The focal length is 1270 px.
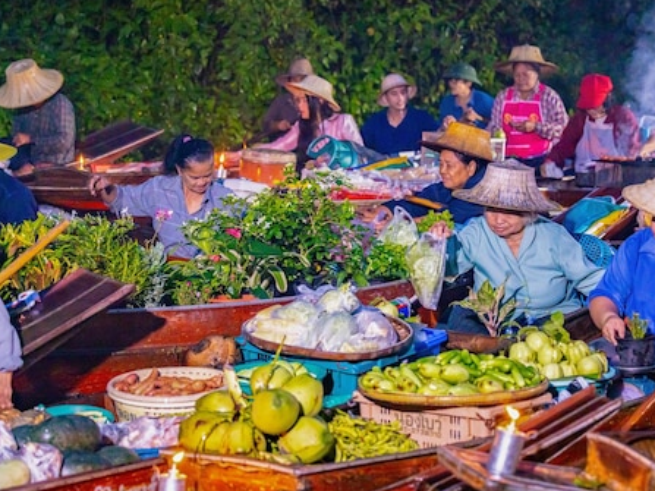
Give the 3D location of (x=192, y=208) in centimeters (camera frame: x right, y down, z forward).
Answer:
(-88, -24, 832)

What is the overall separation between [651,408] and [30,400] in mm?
3175

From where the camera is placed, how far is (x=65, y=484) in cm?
493

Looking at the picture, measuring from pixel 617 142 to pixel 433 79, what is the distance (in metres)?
4.07

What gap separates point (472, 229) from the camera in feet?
25.3

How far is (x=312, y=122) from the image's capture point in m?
12.2

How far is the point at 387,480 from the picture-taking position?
525 cm

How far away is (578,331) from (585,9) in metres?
11.8

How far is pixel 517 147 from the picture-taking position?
1275 cm

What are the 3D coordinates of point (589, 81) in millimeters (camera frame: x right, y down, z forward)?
(2633, -1647, 12763)

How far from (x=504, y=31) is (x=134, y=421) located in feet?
41.6

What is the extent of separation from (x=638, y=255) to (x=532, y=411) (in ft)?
5.28

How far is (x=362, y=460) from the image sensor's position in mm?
5150

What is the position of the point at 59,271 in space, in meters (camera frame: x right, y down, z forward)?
(-1.47, 0.14, 7.01)

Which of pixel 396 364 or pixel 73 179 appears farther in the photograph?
pixel 73 179

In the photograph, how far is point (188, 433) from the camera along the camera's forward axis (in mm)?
5209

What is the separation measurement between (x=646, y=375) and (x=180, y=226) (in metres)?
3.05

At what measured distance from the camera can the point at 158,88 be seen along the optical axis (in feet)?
46.8

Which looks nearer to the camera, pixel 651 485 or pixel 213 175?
pixel 651 485

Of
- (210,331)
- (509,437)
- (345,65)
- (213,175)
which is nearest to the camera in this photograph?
(509,437)

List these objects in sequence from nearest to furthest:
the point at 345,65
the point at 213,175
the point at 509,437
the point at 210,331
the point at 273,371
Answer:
the point at 509,437 < the point at 273,371 < the point at 210,331 < the point at 213,175 < the point at 345,65

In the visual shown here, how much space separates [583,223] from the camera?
32.1ft

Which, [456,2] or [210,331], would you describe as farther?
[456,2]
